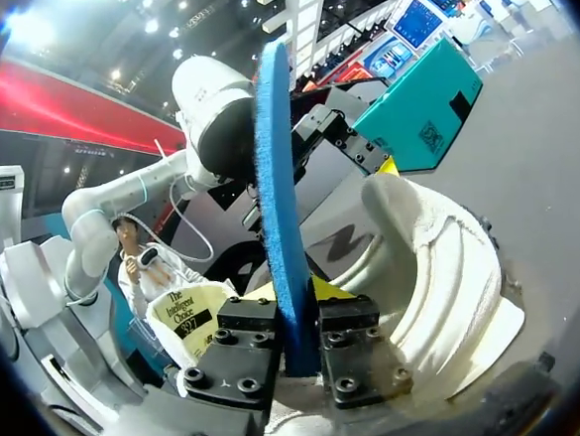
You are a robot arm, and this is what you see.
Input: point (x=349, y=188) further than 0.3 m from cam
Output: Yes.
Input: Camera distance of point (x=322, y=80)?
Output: 6.03 m.
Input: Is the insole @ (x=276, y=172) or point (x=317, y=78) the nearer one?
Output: The insole @ (x=276, y=172).
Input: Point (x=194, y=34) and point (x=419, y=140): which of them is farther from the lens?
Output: Point (x=194, y=34).
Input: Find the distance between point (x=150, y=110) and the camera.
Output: 4.48 m.
